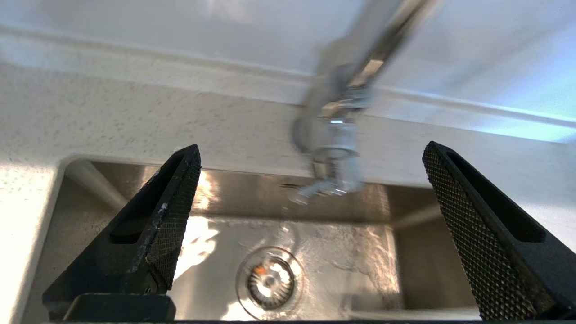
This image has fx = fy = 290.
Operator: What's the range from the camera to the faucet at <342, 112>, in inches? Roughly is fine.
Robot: 11 inches
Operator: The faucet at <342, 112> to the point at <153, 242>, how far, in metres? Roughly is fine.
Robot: 0.22 metres
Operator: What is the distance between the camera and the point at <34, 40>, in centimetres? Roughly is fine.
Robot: 27 centimetres
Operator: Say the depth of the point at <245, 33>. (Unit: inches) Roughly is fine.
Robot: 11 inches
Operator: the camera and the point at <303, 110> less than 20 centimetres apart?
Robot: no
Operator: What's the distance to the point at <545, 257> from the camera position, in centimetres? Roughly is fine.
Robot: 7 centimetres
